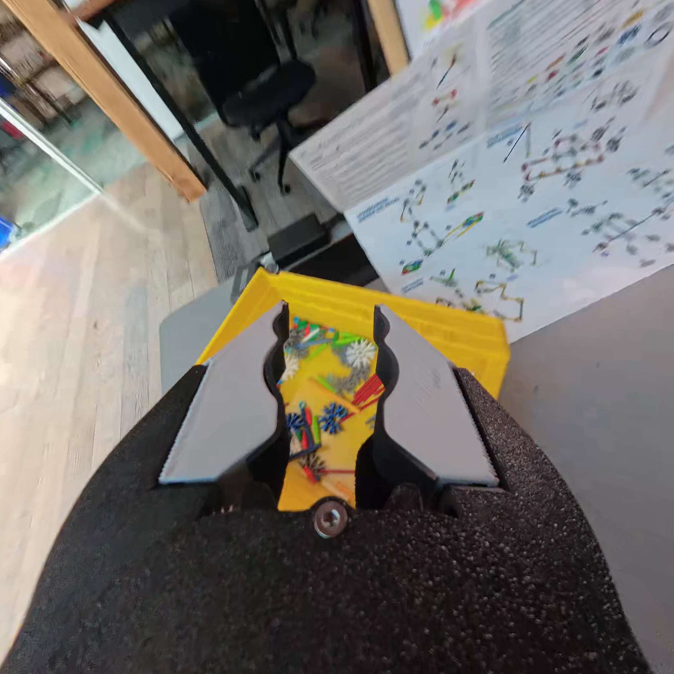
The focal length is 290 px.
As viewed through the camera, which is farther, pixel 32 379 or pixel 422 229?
pixel 32 379

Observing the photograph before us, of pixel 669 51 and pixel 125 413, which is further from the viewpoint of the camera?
pixel 125 413

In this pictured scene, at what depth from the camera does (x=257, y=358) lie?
96mm

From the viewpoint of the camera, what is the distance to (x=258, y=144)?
7.401 feet

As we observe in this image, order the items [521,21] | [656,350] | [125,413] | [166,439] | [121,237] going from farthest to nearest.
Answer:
[121,237], [125,413], [656,350], [521,21], [166,439]

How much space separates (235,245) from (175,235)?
0.649m

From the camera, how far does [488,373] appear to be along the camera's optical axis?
10.58 inches

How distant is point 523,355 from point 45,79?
21.857 feet

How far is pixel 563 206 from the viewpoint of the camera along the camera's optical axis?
378 mm

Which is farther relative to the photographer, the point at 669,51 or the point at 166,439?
the point at 669,51

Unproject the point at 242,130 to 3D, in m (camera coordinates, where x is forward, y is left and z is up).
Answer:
(2.485, 0.823, 1.792)

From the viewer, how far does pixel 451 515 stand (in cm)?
6.0

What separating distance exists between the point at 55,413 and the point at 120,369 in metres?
0.450

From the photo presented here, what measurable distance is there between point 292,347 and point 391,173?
26.1cm

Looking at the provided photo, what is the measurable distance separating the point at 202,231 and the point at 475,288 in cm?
207.5

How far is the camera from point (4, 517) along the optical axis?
1.400 m

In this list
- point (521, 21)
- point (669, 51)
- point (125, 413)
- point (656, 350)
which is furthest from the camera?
point (125, 413)

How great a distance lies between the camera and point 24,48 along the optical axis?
3.711 metres

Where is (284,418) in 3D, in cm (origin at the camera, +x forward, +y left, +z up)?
(7.6, 1.4, -2.1)

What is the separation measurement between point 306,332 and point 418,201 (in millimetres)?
248

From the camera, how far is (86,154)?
375.7 cm

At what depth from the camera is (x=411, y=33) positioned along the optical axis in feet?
0.869

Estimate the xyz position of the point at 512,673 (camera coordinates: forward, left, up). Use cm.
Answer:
(3.7, -2.2, -4.3)
